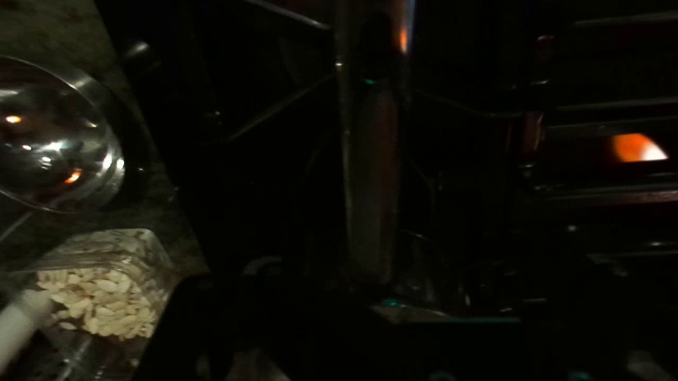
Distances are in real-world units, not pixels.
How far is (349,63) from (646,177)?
0.929 feet

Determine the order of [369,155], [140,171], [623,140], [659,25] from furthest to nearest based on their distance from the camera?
1. [140,171]
2. [623,140]
3. [659,25]
4. [369,155]

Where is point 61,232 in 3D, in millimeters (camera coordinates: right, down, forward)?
(-288, 42, 400)

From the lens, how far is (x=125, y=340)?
1.402 ft

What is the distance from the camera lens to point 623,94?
0.847ft

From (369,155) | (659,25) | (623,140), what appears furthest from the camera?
(623,140)

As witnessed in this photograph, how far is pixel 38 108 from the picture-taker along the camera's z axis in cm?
28.7

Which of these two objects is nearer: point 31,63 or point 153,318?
point 31,63

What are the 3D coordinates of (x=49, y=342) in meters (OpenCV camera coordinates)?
(-0.337, 0.174, 0.450)

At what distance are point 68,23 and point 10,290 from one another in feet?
0.906

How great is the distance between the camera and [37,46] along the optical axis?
294 millimetres

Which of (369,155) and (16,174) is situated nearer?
(369,155)

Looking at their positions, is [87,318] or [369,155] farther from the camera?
[87,318]

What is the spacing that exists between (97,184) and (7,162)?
0.198 ft

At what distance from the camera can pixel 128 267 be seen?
1.208 feet

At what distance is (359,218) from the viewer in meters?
0.187

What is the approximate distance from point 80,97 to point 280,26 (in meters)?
0.166

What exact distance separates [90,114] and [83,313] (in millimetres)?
225

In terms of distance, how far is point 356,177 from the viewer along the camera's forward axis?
17.2cm

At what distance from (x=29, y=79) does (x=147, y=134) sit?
84 millimetres

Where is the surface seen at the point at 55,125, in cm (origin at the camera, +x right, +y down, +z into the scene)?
(-21.6, -5.1, 29.5)

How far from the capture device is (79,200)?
12.12 inches

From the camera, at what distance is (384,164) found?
0.165 m
